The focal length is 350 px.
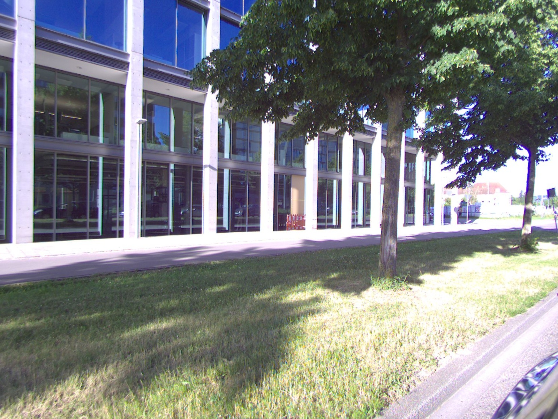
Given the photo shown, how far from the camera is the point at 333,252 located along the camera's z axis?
10.9m

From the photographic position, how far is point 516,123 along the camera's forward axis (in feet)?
39.0

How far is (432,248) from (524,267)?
14.9 feet

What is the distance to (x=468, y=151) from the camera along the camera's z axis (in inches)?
547

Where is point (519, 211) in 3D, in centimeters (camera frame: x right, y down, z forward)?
(3735, 22, 5674)

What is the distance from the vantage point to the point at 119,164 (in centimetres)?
1510

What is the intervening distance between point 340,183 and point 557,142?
52.8 ft

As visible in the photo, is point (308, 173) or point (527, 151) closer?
point (527, 151)

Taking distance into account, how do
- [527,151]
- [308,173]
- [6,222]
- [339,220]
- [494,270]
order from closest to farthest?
[494,270] → [6,222] → [527,151] → [308,173] → [339,220]

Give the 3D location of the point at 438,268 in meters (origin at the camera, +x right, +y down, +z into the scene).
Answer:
(3.78, 1.34, 8.55)

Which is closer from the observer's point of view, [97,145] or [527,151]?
[97,145]

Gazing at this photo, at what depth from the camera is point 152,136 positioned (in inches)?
1519

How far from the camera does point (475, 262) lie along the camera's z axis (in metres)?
9.30

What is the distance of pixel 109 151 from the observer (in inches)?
576

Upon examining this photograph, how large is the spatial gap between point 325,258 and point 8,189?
11.9 meters

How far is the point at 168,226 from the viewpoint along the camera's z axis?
16.9 meters

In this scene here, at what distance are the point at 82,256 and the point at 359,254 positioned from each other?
7.93m

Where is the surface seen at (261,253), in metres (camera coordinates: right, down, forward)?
(-0.56, 1.32, 10.80)

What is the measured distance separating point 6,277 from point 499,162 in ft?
58.8

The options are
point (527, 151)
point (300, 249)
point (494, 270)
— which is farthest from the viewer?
point (527, 151)

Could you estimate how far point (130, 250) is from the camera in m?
10.4

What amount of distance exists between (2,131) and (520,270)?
54.6 ft
